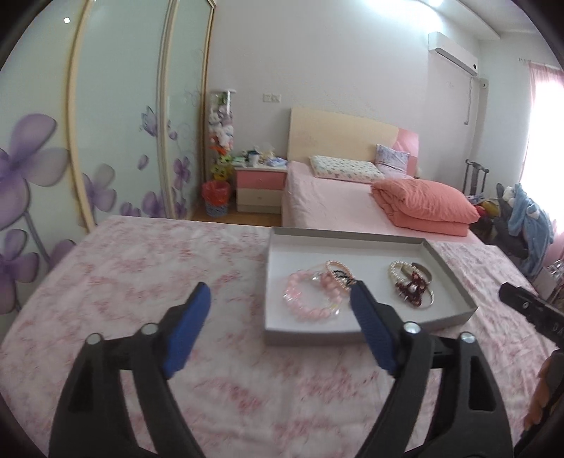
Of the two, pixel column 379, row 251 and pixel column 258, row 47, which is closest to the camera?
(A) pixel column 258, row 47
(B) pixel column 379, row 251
B
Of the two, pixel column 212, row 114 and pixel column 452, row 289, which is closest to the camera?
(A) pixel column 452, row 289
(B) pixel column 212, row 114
A
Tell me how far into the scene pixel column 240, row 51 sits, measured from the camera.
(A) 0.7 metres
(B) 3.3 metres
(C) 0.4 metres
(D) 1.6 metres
D
